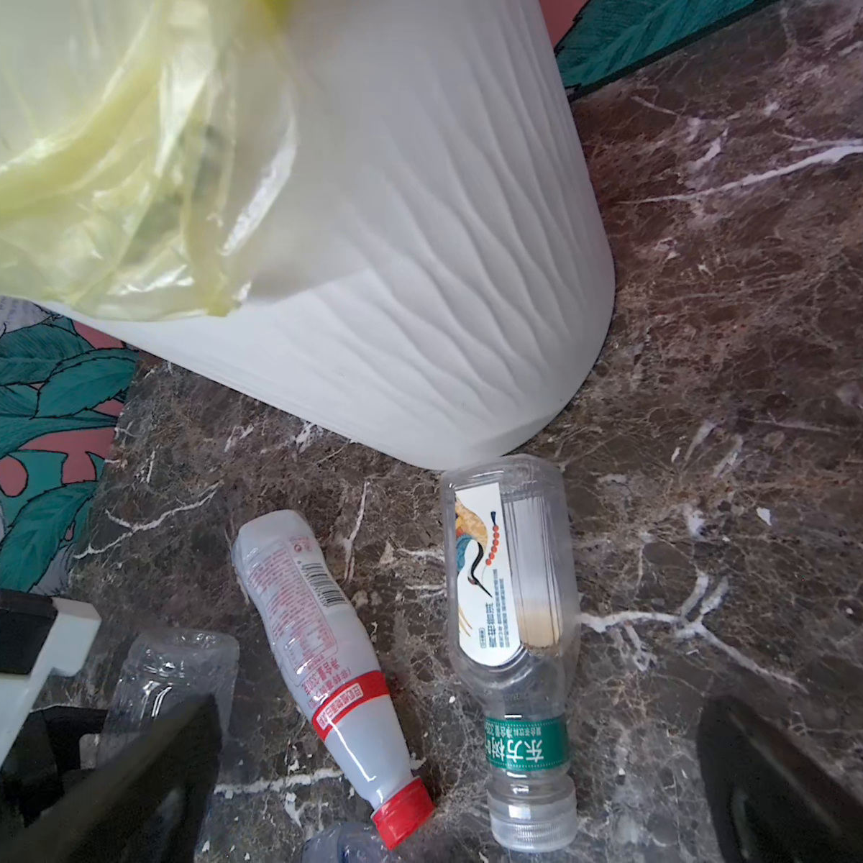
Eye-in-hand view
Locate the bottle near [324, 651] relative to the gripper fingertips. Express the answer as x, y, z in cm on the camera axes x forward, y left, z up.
(18.9, 7.7, -6.3)
